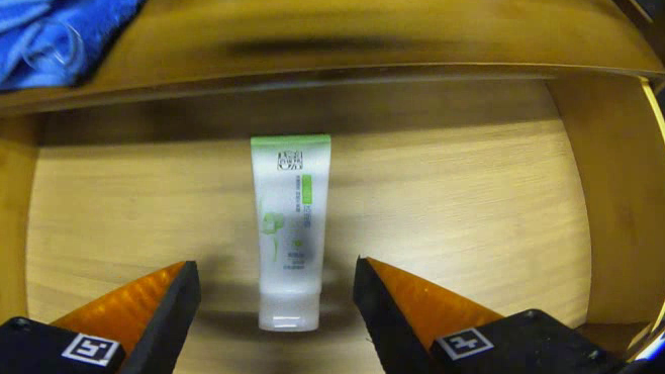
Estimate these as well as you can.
Say whether the surface at column 425, row 199 sits closer to the lens than the surface at column 513, row 52 does. Answer in JSON.
Answer:
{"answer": false}
Next: depth of the surface at column 475, row 185 minus depth of the surface at column 52, row 103. I need it in centimetres. Answer in JSON.
Answer:
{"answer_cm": 13.5}
Checking: how far is the surface at column 536, row 125 from my camera right now? I need it in centimetres. Answer in JSON.
Answer:
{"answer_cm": 26.5}
Let me know the depth of the surface at column 97, row 285. I need it in centimetres. Answer in JSON.
Answer:
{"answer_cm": 20.7}
what is distance of the surface at column 347, row 124 to the camera
I need it in centimetres. Answer in JSON.
Answer:
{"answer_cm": 25.2}
How far from the surface at column 513, row 52 is the surface at column 52, row 103? I need it in centimetres. Answer in JSON.
Answer:
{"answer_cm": 23.0}
